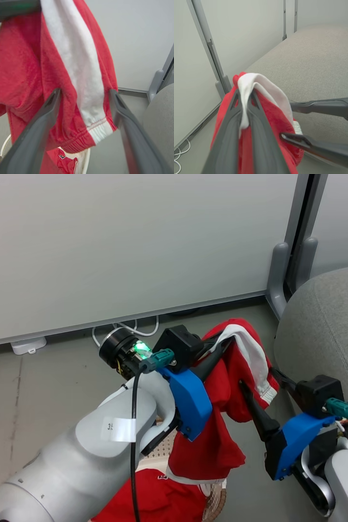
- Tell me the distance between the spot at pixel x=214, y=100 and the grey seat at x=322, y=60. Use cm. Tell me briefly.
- Somewhere around 66.8 cm.
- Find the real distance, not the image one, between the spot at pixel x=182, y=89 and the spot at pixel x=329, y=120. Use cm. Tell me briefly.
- About 64.5 cm, straight-line.
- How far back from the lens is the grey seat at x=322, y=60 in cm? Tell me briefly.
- Depth: 53.6 cm.
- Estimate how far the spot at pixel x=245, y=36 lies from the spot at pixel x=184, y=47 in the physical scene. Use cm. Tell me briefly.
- Close to 48.9 cm.
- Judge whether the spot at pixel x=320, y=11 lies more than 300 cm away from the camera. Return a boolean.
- false
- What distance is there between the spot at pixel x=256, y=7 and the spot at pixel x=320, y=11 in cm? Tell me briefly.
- They're about 65.6 cm apart.
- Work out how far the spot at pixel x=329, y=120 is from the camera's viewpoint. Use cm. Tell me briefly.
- It's roughly 36.5 cm from the lens.
